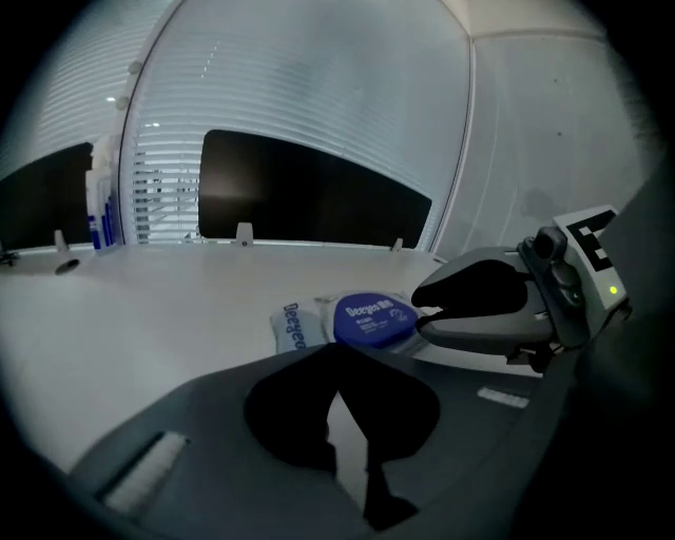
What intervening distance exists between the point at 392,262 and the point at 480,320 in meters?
0.429

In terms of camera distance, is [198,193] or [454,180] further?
[454,180]

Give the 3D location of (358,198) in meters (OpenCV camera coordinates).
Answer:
(0.059, -0.204, 0.442)

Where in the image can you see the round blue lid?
[372,317]

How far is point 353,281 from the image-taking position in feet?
1.058

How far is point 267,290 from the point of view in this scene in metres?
0.230

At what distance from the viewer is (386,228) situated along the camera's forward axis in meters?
0.550

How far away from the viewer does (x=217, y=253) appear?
0.289m

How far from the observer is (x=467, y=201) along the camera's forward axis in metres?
0.650

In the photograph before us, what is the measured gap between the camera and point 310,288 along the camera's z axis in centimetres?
26.4

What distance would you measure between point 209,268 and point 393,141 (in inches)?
24.55

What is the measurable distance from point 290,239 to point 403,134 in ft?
1.722

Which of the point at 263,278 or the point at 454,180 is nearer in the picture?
the point at 263,278

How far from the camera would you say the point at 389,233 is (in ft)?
1.870

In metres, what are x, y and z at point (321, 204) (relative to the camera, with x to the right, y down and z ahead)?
(-0.044, -0.169, 0.399)

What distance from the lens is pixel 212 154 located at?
0.230 metres

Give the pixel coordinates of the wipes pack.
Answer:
[291,327]

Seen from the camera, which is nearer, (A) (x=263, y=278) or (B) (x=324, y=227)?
(A) (x=263, y=278)

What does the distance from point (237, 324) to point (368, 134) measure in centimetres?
55.9
